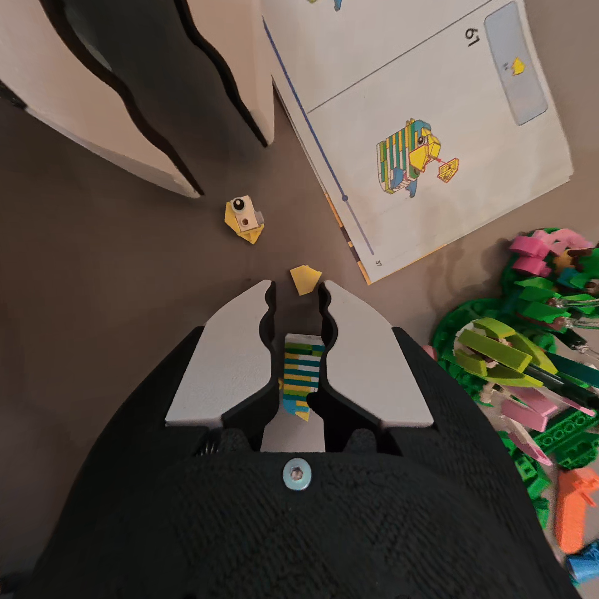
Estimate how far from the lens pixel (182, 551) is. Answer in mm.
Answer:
Approximately 41 millimetres.
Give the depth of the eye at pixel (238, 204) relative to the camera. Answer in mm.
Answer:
It's roughly 129 millimetres from the lens.
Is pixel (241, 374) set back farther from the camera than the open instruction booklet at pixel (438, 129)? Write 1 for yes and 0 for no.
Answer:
0
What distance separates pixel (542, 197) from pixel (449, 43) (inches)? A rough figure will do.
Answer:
About 4 inches.
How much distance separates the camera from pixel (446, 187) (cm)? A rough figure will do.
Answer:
Approximately 14 centimetres.
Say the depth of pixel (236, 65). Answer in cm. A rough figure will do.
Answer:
Approximately 9 centimetres.
